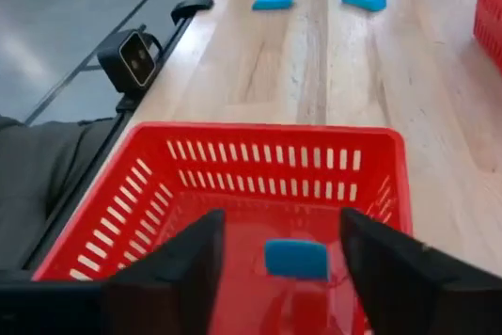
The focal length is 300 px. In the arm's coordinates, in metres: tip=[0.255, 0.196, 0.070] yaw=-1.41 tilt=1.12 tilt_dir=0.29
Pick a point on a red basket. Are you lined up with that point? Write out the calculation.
Red basket: at (281, 174)
Going straight down, the gripper lands at: (304, 291)
Offset right in the picture ≈ -0.004 m
Offset up in the picture ≈ 0.060 m
Picture right, in the arm's axes = (cos(yaw), sin(yaw)) = (cos(-1.41), sin(-1.41)) = (0.160, -0.987)
Picture up, in the arm's axes = (-sin(yaw), cos(yaw)) = (0.987, 0.160)
Move = offset right × picture right + offset up × picture up = -0.004 × (0.160, -0.987) + 0.060 × (0.987, 0.160) = (0.059, 0.014) m
Goal = tip + move = (0.255, 0.196) + (0.059, 0.014) = (0.314, 0.210) m
Length of the move = √(0.059² + 0.014²) = 0.061 m
Lined up (within 0.02 m)? 0.061 ≥ 0.02, so no
